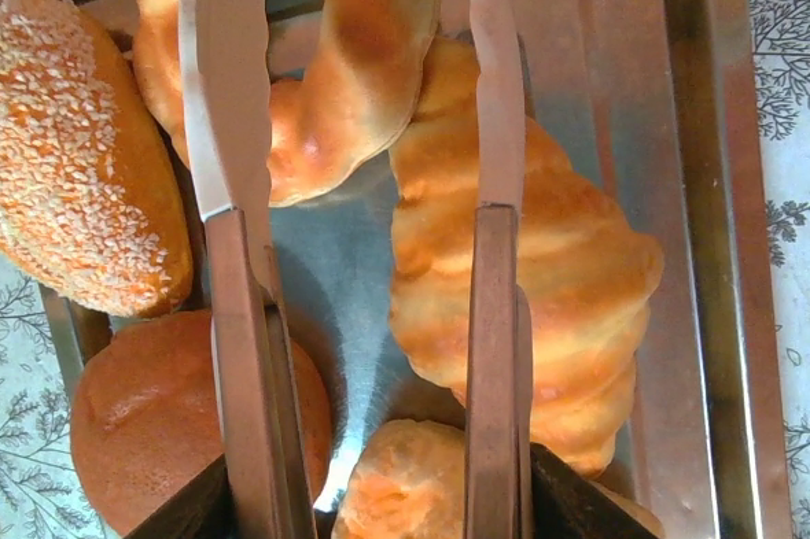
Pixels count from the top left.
Should someone behind the camera, looking the same way, grab the seeded bun at x=63, y=170 with their right or left hand to avoid reaching across their body? Return JSON.

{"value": "left"}

Suppose the round bun at x=146, y=432 moved straight down the image without any sideways drift. Would it end up in the left half of the frame? Return JSON.

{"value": "yes"}

Someone directly in front of the camera, looking back at it, wants to face the round bun at x=146, y=432. Should they turn right or left? Return JSON.

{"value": "right"}

